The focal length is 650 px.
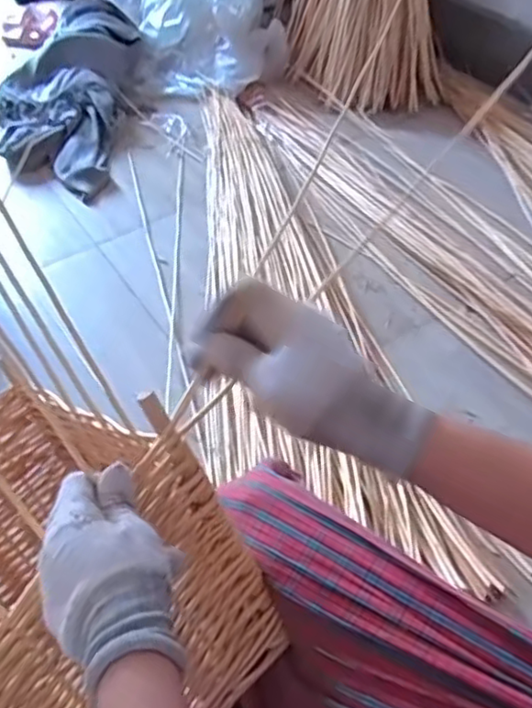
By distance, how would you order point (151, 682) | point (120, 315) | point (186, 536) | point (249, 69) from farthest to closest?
point (249, 69)
point (120, 315)
point (186, 536)
point (151, 682)

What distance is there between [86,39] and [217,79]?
0.370m

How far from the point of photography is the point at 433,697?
465 millimetres

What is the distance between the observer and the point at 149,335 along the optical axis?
1.279 metres

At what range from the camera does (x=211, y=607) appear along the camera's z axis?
0.512 m

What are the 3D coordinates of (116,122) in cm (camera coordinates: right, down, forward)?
(-38.8, -59.4, 168.6)

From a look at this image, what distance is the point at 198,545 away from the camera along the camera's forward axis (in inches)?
19.48

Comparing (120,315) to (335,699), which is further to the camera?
(120,315)

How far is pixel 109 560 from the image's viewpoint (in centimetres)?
36.9

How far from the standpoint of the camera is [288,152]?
64.00 inches

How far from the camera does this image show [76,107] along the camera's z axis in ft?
5.460

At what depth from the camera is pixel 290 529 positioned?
1.774ft

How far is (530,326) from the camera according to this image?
1.222m

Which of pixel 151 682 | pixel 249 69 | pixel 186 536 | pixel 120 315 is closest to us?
pixel 151 682

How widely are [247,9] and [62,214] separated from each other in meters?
0.742

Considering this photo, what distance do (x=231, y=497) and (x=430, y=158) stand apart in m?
1.237

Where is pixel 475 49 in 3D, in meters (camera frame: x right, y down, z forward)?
(0.540, -0.791, 1.804)

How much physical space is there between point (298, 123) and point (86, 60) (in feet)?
2.050

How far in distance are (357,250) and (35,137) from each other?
85.2cm

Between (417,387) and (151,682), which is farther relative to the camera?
(417,387)

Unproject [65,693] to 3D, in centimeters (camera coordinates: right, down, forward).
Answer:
(-14.0, 23.9, 43.3)

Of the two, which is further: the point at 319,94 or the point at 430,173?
the point at 319,94

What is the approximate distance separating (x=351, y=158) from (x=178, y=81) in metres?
0.585
